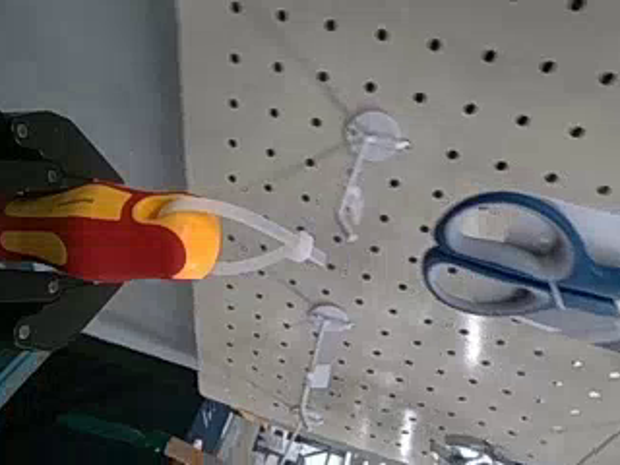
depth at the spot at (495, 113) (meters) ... 0.240
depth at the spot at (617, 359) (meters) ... 0.317
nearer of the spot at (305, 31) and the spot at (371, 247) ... spot at (305, 31)
